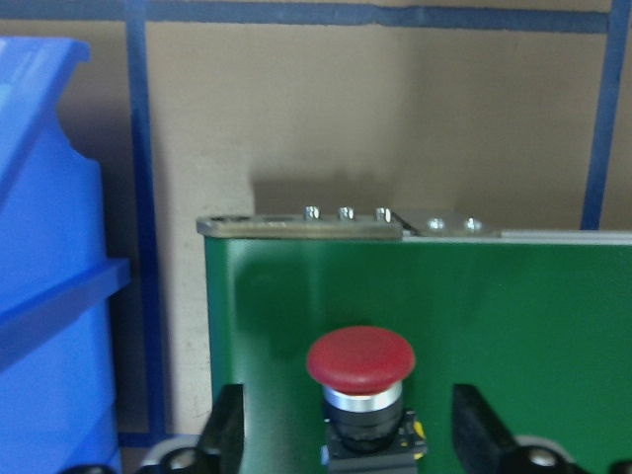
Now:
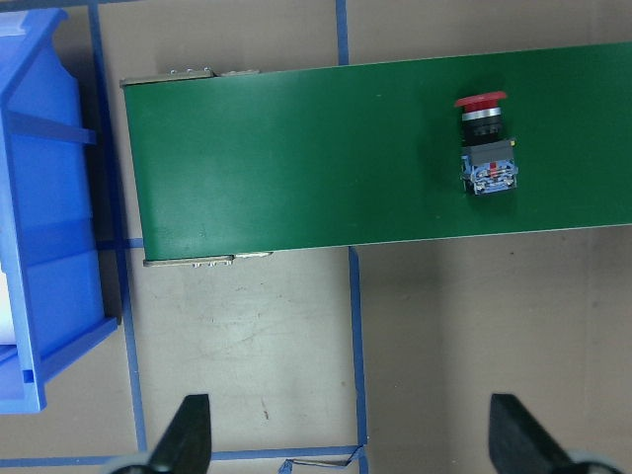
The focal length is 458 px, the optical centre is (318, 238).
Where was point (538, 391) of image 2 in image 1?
out of view
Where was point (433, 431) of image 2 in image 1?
out of view
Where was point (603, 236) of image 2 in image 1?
out of view
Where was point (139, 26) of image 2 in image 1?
[224, 72]
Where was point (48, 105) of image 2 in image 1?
[44, 251]
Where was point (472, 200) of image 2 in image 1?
out of view
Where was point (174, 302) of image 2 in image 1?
out of view
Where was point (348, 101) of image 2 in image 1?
out of view
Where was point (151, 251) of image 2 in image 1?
out of view
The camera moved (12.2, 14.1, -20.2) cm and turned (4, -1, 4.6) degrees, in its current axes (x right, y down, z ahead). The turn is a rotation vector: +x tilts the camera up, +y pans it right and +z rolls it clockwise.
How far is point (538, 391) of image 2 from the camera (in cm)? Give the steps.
Same point in image 1: out of view, so can't triangulate
Depth by eye: about 48.0 cm
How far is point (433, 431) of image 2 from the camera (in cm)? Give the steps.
Same point in image 1: out of view, so can't triangulate
Depth by eye: about 48.8 cm
